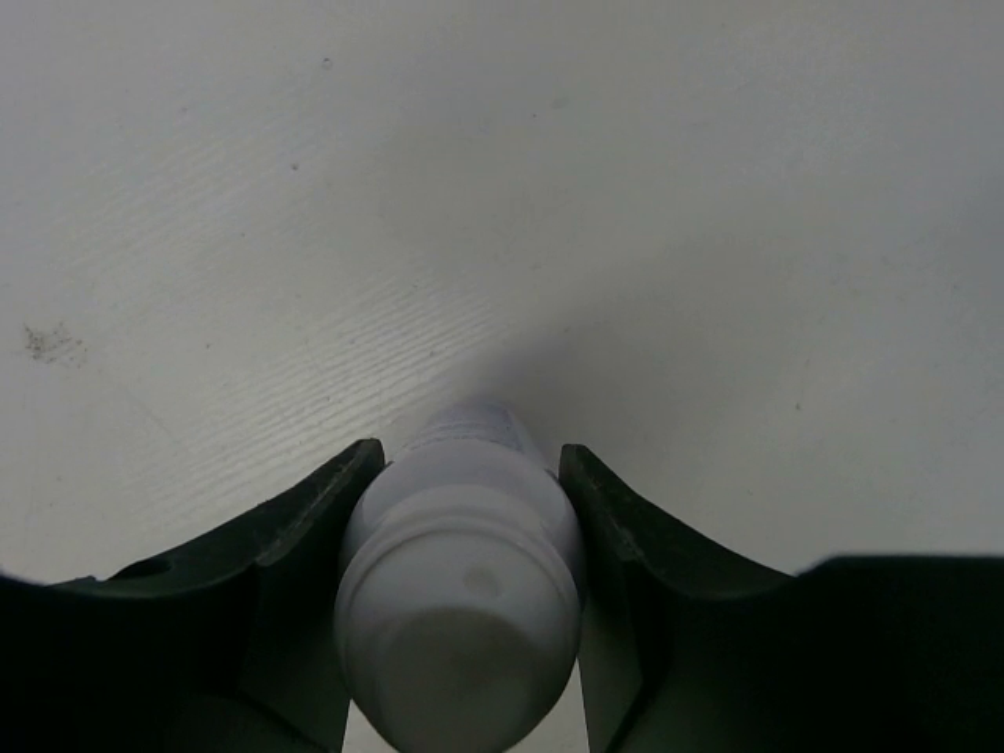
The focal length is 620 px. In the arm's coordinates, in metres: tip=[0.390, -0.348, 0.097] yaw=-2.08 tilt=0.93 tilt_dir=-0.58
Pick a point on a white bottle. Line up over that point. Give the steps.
White bottle: at (460, 628)
Going straight down, the gripper lands at: (473, 456)
Error right in the picture: about -0.005 m
Error up in the picture: about -0.016 m
Picture right, in the arm's axes = (cos(yaw), sin(yaw)) = (cos(-2.08), sin(-2.08)) = (-0.487, -0.873)
Picture up, in the arm's axes = (-sin(yaw), cos(yaw)) = (0.873, -0.487)
Move = error right * picture right + error up * picture up = -0.005 * (-0.487, -0.873) + (-0.016) * (0.873, -0.487) = (-0.012, 0.012) m
Goal = tip + move = (0.390, -0.348) + (-0.012, 0.012) = (0.378, -0.336) m
Distance to move = sqrt((-0.012)^2 + 0.012^2) = 0.017 m
Lined up to begin with (within 0.02 m)? 0.017 < 0.02, so yes
